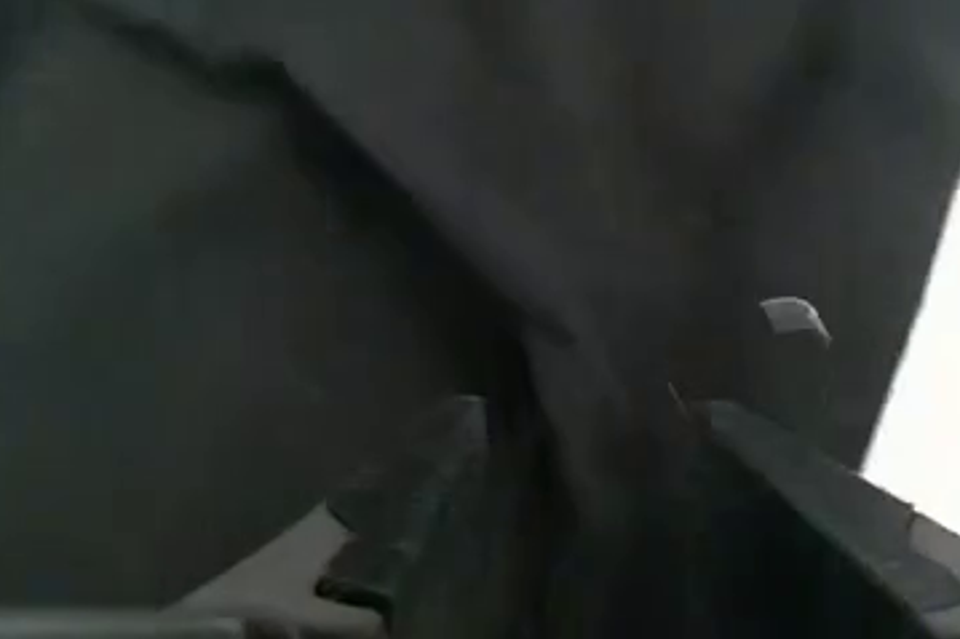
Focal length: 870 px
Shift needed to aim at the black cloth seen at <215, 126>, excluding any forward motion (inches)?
Move the gripper 2.3 inches to the left and 1.2 inches up.
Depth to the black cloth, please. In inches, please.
Close to 5.7 inches.
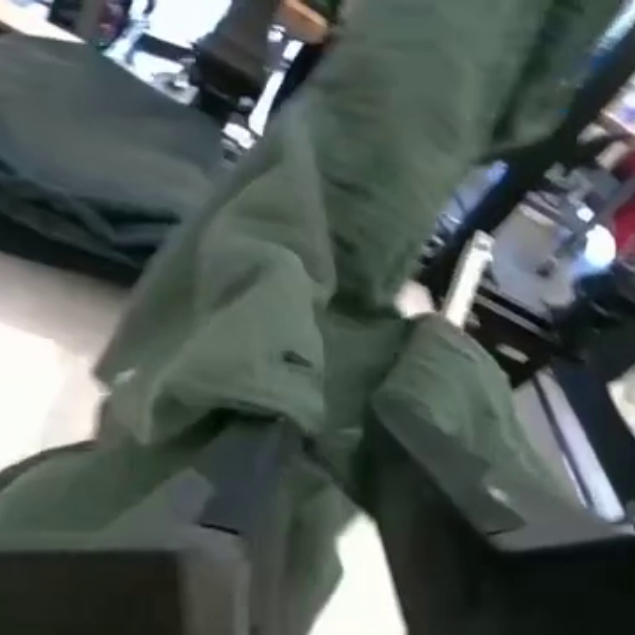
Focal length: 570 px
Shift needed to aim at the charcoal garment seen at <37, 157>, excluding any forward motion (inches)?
Move the gripper 7.5 inches to the left and 1.0 inches up.
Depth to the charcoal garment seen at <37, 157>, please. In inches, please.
Close to 17.2 inches.
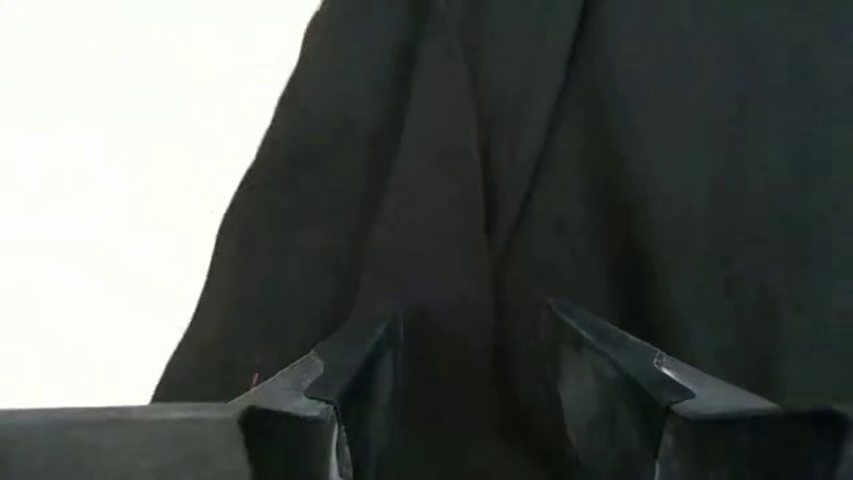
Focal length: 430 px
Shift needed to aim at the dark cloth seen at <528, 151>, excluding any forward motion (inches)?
Move the gripper 0.9 inches to the right and 1.4 inches up.
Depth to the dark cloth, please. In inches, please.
Close to 5.5 inches.
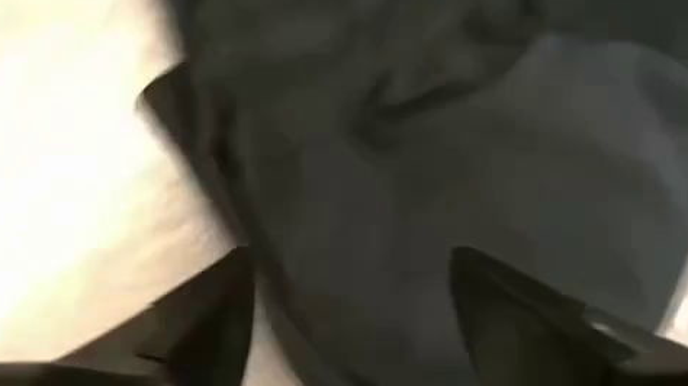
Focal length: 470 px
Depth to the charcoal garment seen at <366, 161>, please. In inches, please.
Close to 8.5 inches.
